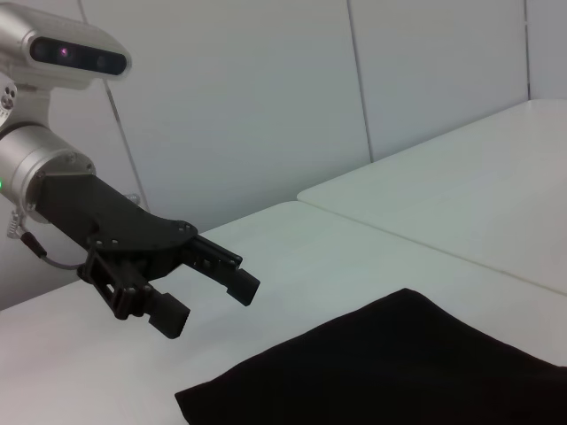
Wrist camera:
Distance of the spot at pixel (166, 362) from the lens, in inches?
Close to 19.1 in.
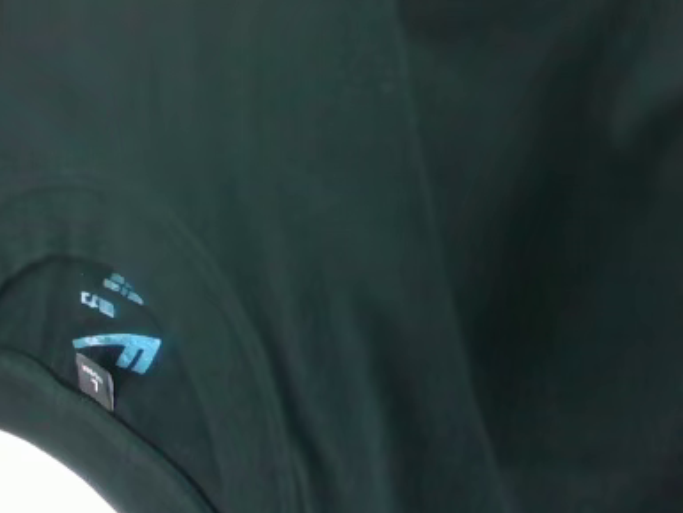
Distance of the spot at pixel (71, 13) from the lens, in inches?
Close to 13.2 in.
